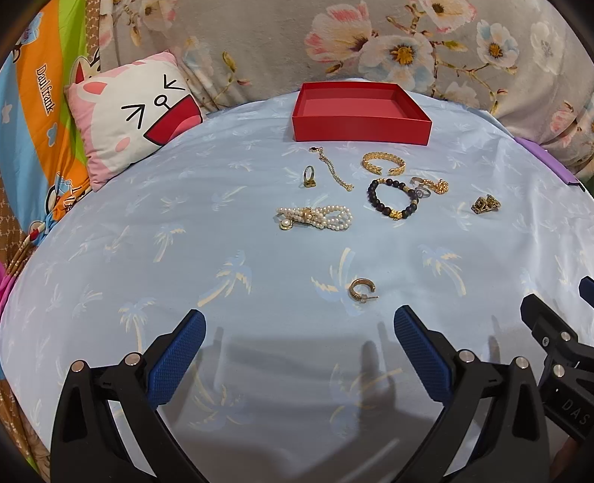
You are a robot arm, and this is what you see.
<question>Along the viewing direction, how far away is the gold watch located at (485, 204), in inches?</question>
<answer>That's 7.9 inches.</answer>
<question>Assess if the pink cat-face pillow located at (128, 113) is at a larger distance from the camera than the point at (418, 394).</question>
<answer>yes</answer>
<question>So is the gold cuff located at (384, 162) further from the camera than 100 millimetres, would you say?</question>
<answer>yes</answer>
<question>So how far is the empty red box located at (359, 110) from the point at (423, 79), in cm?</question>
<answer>Straight line: 27.3 centimetres.</answer>
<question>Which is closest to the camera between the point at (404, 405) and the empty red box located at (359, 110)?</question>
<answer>It's the point at (404, 405).</answer>
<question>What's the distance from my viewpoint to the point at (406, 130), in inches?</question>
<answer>Estimated at 12.8 inches.</answer>
